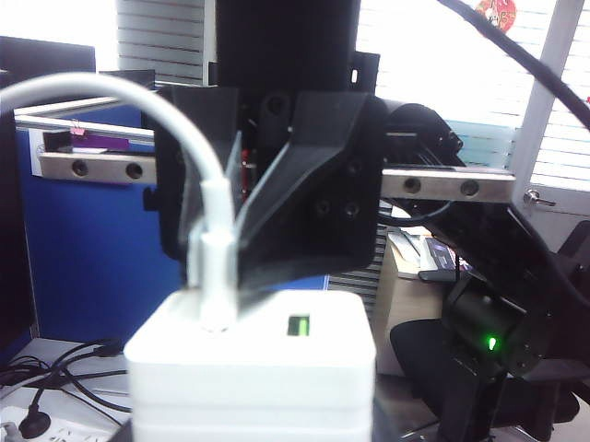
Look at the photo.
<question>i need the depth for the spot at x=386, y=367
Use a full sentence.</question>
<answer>The estimated depth of the spot at x=386, y=367 from the camera is 212.5 centimetres.</answer>
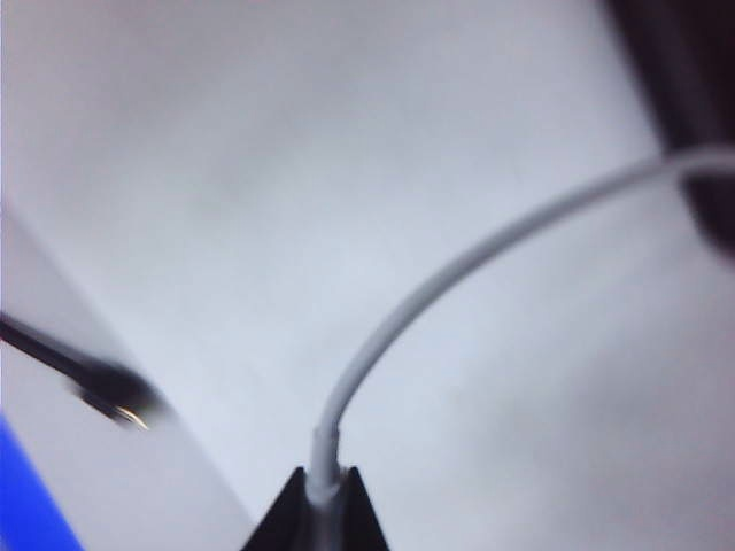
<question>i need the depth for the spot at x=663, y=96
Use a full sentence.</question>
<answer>The estimated depth of the spot at x=663, y=96 from the camera is 15.4 centimetres.</answer>
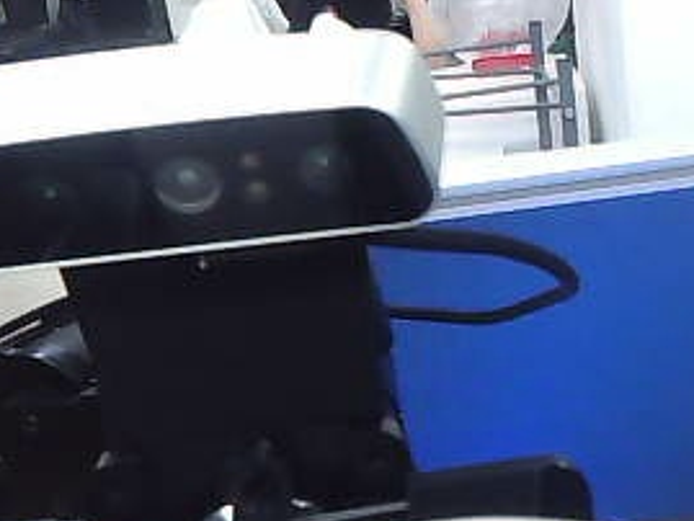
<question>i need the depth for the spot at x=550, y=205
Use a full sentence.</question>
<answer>The estimated depth of the spot at x=550, y=205 from the camera is 60.5 centimetres.</answer>
